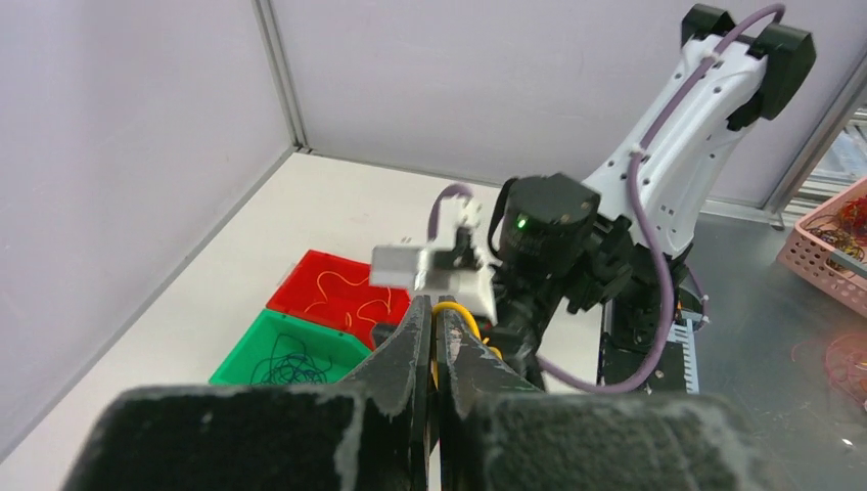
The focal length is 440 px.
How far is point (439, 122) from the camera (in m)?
0.935
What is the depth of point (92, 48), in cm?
58.0
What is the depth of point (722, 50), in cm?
35.8
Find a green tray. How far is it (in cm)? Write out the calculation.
Location: (317, 353)
Edges: (235, 347), (366, 347)
Apparent size = 366 - 235 = 131 px
Real size ~ 16.8 cm
Depth = focal length * real size / apparent size = 440 * 16.8 / 131 = 56.4 cm
